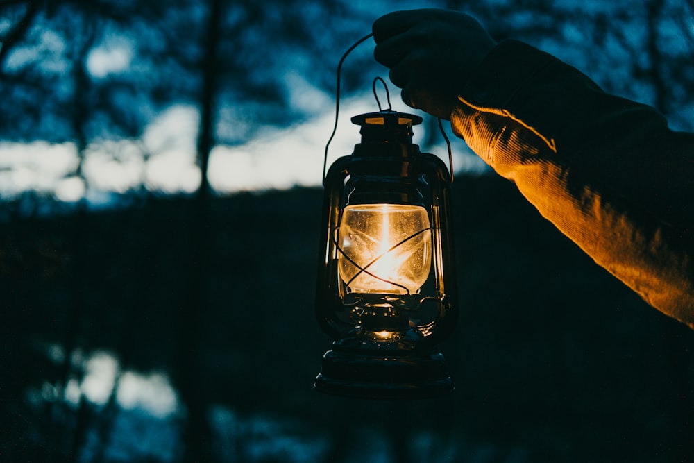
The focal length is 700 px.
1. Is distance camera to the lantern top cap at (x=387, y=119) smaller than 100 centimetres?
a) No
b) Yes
b
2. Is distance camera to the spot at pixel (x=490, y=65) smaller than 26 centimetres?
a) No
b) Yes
a
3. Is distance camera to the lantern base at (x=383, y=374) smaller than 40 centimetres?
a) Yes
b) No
b
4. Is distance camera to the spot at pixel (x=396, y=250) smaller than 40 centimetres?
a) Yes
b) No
b
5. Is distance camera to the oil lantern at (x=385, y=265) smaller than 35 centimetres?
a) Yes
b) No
b
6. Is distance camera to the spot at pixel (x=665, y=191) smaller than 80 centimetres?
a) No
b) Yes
b
